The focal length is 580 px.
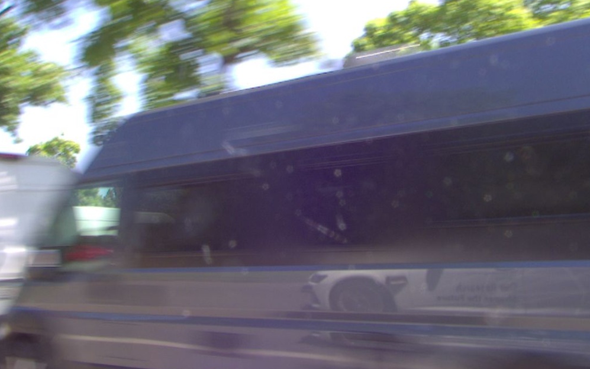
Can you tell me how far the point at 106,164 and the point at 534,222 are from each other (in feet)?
9.77

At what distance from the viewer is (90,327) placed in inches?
170

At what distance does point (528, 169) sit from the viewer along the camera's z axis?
2963mm

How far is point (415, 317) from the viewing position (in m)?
3.06

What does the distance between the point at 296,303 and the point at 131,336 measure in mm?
1452

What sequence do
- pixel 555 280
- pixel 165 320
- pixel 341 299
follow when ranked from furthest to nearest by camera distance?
pixel 165 320, pixel 341 299, pixel 555 280

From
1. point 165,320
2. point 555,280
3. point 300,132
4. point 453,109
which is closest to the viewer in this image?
point 555,280

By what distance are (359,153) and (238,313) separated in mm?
1218

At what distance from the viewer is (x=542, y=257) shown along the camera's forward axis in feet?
8.96

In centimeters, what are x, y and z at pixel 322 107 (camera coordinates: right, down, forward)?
(16, -42, 341)

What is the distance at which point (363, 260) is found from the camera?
3225mm

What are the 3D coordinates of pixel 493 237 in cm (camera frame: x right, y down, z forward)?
(96, 25, 281)

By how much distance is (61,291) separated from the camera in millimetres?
4498

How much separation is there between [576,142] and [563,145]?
55 mm

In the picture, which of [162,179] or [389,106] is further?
[162,179]

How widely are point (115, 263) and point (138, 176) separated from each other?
64 cm

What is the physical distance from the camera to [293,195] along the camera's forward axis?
344cm

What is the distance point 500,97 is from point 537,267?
82cm

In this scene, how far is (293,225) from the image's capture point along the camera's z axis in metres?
3.44

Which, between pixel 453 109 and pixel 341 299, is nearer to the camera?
pixel 453 109

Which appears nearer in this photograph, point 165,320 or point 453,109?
point 453,109

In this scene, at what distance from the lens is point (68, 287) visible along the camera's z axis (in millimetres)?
4461

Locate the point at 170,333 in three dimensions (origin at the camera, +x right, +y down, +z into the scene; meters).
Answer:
(-0.85, 0.98, 3.89)
